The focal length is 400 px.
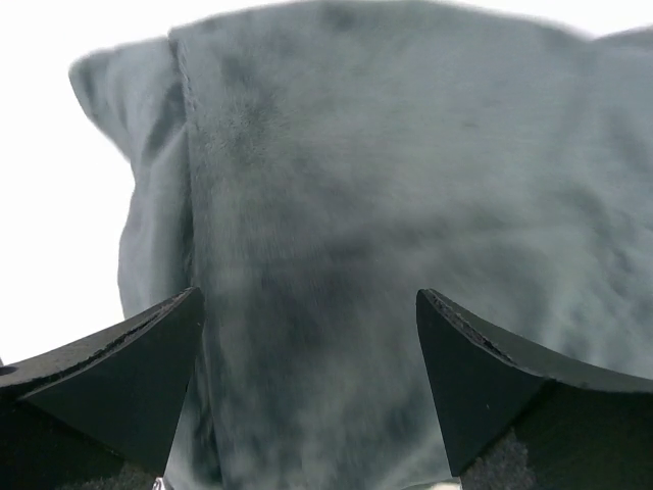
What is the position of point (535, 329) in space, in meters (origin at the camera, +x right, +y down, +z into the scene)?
(0.114, 0.043, 0.214)

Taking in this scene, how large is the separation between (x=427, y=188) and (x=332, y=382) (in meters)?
0.121

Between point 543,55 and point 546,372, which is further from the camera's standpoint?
point 543,55

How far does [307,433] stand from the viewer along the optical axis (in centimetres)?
17.3

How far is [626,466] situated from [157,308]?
112 millimetres

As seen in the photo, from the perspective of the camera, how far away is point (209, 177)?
20.4 cm

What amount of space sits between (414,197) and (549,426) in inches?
6.93

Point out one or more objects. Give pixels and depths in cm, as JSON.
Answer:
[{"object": "grey fabric", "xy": [337, 204], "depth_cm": 21.6}]

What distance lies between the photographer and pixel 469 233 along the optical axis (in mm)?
227

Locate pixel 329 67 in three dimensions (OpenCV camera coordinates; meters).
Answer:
(0.003, -0.116, 0.255)

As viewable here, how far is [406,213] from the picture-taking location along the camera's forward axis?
0.223 meters

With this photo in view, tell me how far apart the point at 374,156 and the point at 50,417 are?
0.657 feet

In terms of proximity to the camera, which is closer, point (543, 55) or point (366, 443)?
point (366, 443)

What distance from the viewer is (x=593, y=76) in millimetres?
289

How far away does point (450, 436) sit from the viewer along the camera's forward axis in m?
0.110

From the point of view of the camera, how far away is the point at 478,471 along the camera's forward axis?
0.299 ft

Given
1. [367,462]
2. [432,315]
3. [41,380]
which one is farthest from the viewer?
[367,462]

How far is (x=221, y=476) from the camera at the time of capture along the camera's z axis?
15.7 cm
